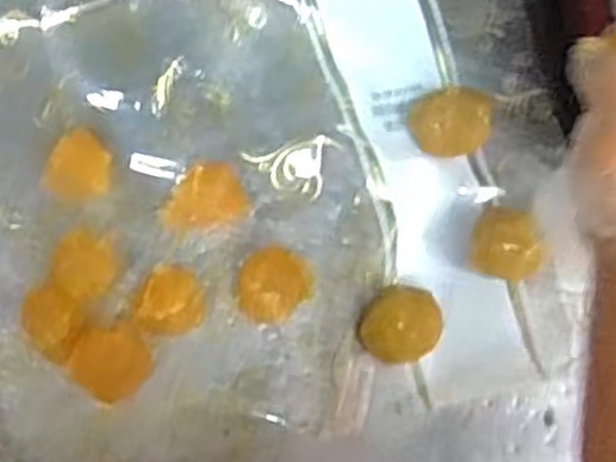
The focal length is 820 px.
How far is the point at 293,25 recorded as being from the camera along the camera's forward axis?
0.61 meters

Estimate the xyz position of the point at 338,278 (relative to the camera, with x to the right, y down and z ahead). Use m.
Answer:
(0.021, 0.033, 0.581)

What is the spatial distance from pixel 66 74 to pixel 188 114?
0.10 meters

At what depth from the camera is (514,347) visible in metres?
0.59

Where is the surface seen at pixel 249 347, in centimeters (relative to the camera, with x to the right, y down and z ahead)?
(-4.1, 8.0, 56.7)

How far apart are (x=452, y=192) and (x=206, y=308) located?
0.19 m

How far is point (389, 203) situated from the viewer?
59.1 centimetres

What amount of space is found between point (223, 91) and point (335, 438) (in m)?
0.26

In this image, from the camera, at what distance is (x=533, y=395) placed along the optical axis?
22.98 inches

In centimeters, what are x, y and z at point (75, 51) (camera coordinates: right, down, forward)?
(-17.3, -13.4, 58.9)

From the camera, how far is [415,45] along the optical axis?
0.61 meters

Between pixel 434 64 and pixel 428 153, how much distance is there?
0.07 metres

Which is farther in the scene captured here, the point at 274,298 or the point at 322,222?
the point at 322,222

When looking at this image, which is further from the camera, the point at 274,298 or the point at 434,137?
the point at 434,137

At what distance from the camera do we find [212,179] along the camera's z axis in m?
0.56

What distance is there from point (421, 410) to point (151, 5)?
35.2cm

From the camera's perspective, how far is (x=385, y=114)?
60.9 centimetres

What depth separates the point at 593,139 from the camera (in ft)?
1.38

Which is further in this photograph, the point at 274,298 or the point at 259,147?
the point at 259,147

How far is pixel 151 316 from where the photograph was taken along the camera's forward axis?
532 mm

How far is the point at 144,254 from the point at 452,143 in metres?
0.23
